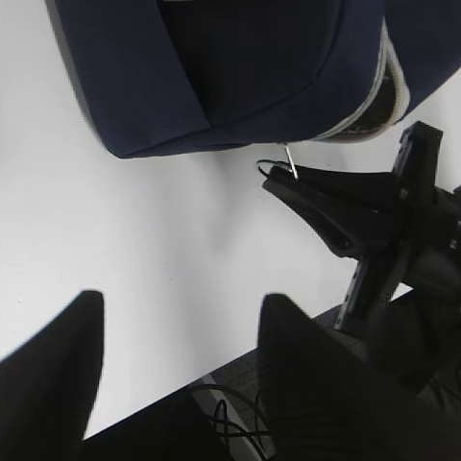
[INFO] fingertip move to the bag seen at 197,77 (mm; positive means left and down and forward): [-7, -52, 140]
